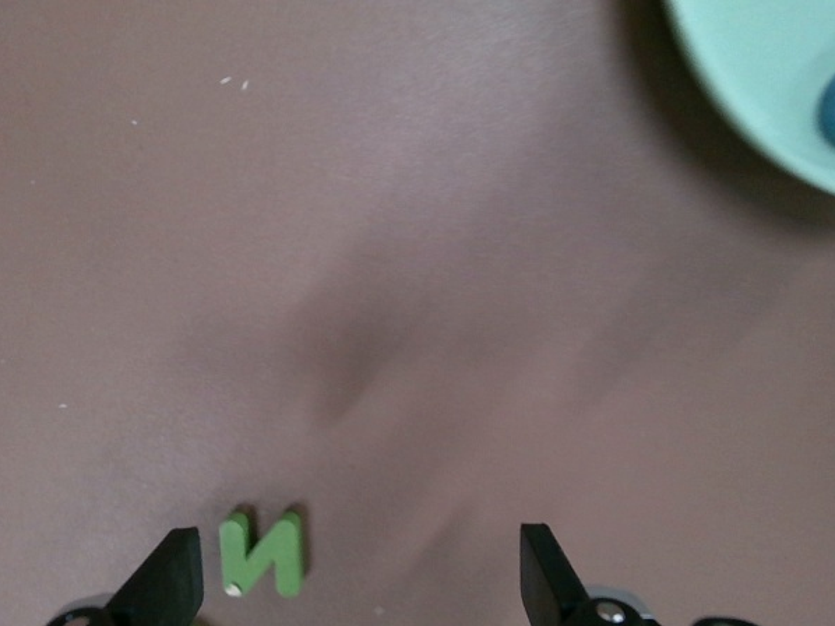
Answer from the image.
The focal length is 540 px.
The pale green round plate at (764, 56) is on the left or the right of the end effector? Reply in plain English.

Right, no doubt.

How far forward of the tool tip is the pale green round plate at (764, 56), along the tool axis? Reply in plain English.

Approximately 3.6 centimeters.

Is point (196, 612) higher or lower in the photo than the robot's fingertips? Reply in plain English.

In the photo, point (196, 612) appears lower than the robot's fingertips.

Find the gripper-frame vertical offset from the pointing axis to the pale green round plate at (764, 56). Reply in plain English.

Approximately 15.3 centimeters up.

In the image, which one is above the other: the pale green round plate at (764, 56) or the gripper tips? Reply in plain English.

The pale green round plate at (764, 56) appears above the gripper tips in the image.

